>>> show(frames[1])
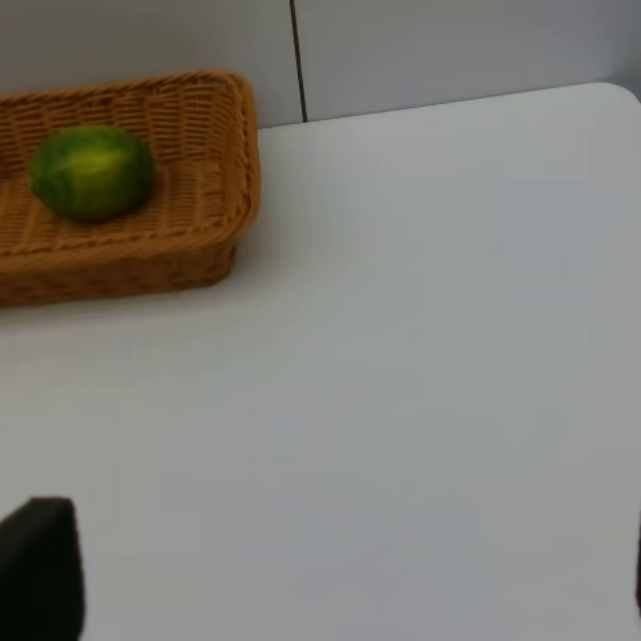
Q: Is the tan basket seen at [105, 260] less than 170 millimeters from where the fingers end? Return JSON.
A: {"value": false}
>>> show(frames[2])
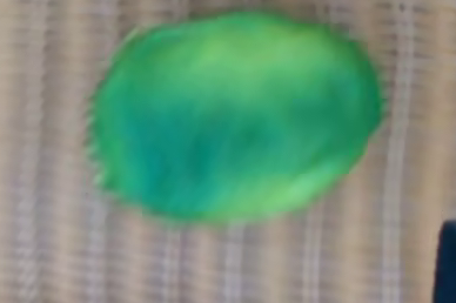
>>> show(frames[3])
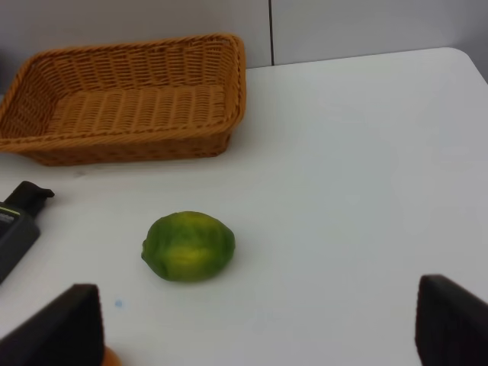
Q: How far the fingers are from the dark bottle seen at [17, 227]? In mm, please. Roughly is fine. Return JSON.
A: {"value_mm": 407}
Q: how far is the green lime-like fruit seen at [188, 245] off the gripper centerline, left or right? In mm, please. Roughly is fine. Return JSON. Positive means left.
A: {"left_mm": 44}
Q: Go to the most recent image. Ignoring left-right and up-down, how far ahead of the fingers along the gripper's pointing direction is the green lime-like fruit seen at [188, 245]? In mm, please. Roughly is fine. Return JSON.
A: {"value_mm": 247}
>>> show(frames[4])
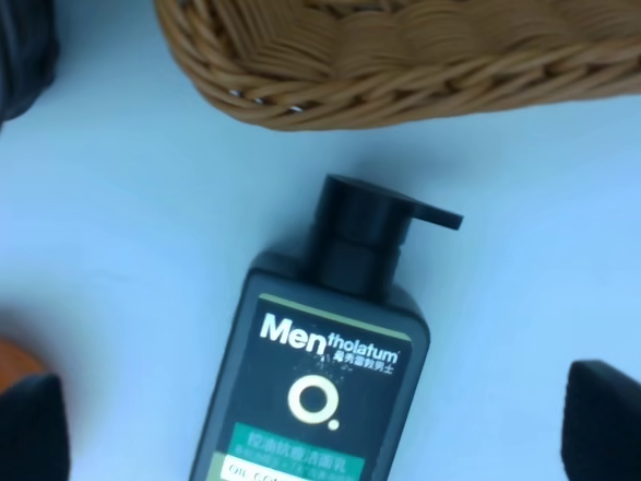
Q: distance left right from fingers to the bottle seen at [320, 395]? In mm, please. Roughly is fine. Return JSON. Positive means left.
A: {"left_mm": -8}
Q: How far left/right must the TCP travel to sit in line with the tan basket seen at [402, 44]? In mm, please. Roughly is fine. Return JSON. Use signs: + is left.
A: {"left_mm": -32}
